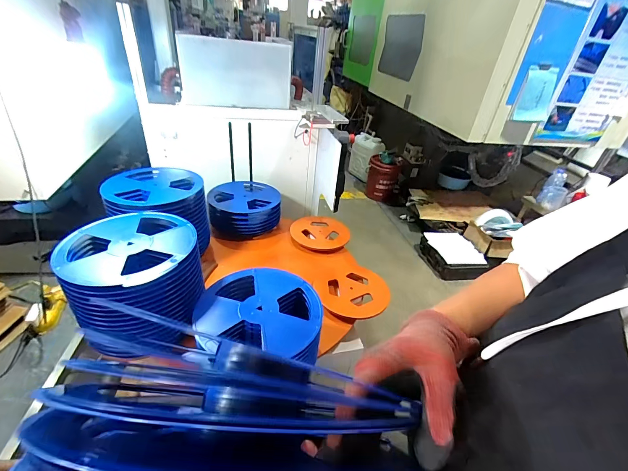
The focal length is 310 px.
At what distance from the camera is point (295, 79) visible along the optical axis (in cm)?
152.5

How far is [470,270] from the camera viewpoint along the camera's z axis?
2044mm

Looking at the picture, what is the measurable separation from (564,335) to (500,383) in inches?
2.47

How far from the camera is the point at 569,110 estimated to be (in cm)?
192.3

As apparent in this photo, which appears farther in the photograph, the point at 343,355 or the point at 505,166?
the point at 505,166

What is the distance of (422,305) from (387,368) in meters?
1.949

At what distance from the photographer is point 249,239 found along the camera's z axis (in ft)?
4.521

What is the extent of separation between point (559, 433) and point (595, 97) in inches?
101.14

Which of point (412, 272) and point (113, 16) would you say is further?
point (412, 272)

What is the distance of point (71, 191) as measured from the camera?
2.087 meters

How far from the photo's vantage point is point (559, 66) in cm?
169.6

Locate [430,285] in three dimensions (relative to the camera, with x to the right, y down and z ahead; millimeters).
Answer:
(806, 350, 2133)

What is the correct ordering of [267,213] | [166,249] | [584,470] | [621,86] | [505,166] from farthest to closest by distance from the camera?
[505,166], [621,86], [267,213], [166,249], [584,470]

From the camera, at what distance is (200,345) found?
0.704 metres

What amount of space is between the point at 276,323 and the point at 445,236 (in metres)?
1.863

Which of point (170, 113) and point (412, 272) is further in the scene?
point (412, 272)

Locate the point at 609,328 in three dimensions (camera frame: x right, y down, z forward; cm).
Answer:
(17.3, 5.5, 17.8)

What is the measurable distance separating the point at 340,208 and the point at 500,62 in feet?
5.104

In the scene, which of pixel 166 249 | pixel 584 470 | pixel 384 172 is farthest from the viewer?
pixel 384 172

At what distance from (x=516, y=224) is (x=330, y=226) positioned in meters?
1.512

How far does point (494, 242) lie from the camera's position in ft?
6.660

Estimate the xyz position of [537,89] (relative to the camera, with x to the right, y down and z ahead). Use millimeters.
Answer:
(1294, -844, 1770)

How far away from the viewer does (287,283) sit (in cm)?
91.5
